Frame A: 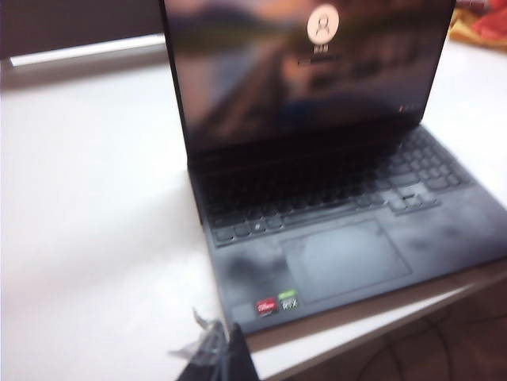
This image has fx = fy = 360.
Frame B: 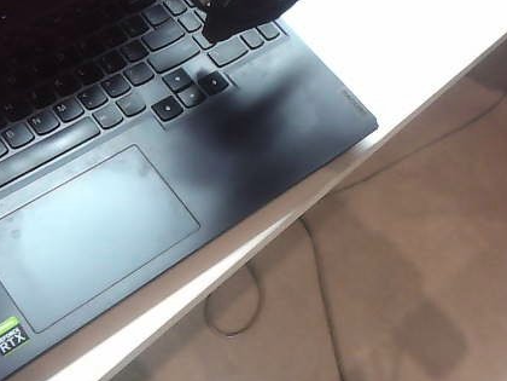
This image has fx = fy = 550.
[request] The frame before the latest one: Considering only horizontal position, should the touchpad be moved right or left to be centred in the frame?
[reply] Left.
